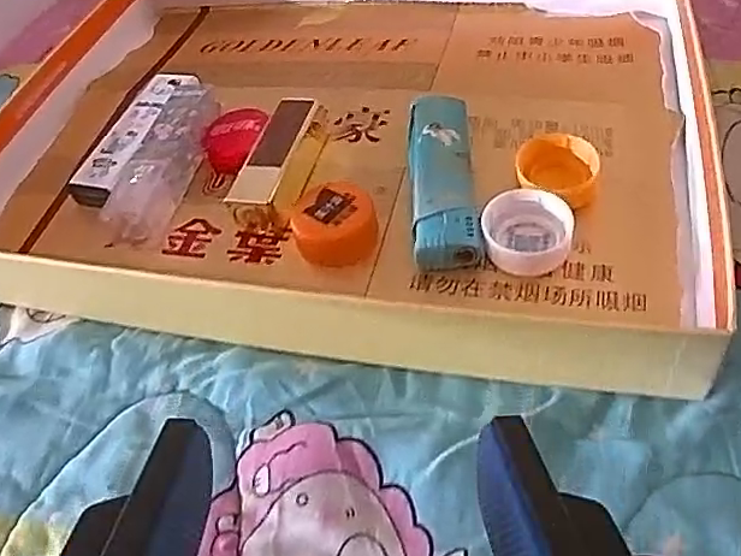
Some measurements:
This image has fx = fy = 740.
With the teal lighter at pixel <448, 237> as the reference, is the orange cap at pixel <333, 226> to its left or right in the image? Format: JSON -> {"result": "left"}
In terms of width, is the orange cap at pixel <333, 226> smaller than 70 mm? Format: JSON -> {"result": true}
